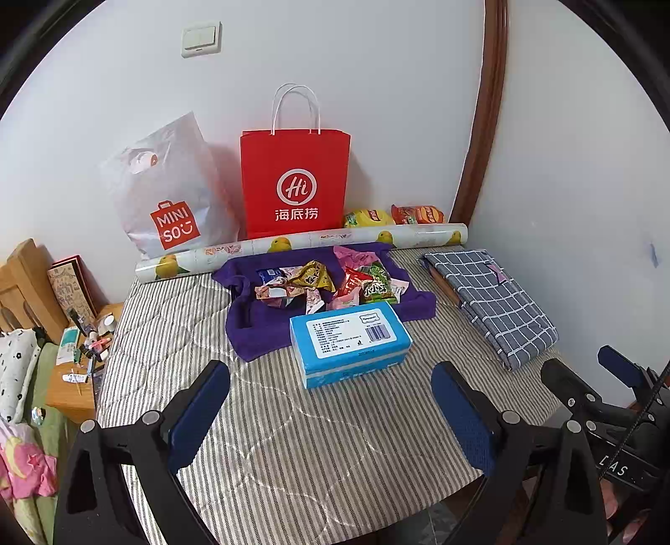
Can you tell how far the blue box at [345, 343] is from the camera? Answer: ~333 millimeters
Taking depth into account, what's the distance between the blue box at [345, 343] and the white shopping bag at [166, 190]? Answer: ~422 millimeters
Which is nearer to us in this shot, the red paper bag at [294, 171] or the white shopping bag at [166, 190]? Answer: the white shopping bag
